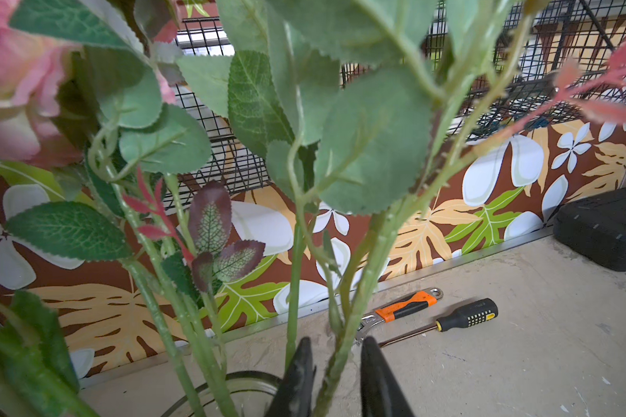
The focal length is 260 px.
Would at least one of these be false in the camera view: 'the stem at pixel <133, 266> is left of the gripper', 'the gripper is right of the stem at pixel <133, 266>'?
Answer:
No
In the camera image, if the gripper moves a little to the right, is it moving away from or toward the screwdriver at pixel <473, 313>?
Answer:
Toward
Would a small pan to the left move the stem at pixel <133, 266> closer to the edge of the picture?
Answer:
No
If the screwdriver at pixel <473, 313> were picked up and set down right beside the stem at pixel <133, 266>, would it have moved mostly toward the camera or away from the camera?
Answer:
Toward the camera
